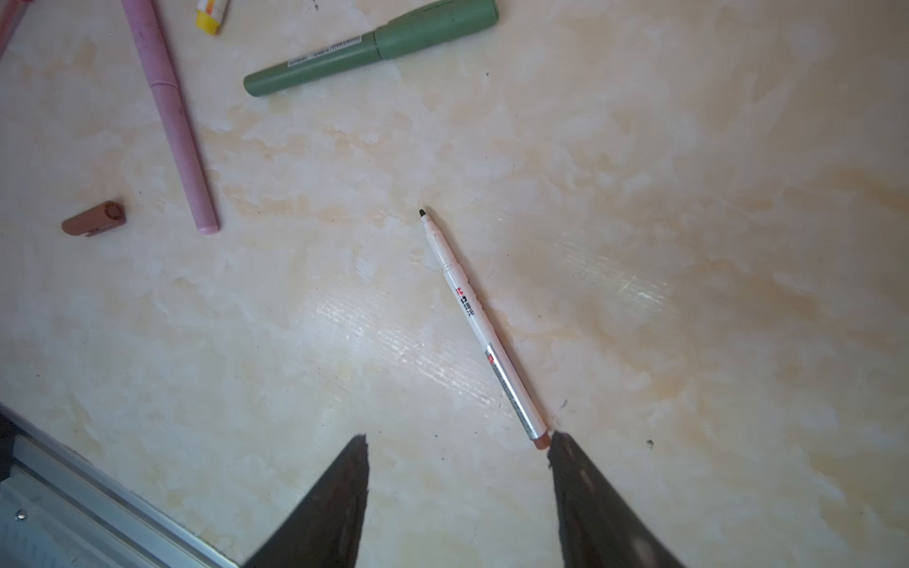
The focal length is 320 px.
1. tcp to the green pen at (446,20) along the approach axis, how far
Report lengths in inches.
~4.6 inches
2. Do you need to move left to be aligned with the lilac pen at (168,89)?
Yes
3. Please say whether the brown cap at (105,216) lies to the right of the robot's hand.
No
4. sideways and vertical correction to aim the gripper at the green pen at (446,20)? Report lengths in inches.
Left: 0.1 inches / up: 4.6 inches
5. What left-right shift would put the TCP in line with the white pen at (531,421)? Report lengths in inches.
Right: 1.5 inches
6. Is the gripper going to be short of the white pen at (531,421) even after moving 5 inches in the direction it points?
No
7. I'm the arm. In my wrist camera, how far is the brown cap at (105,216) above or below where I'm pointing? Report lengths in inches.
Up: 1.0 inches
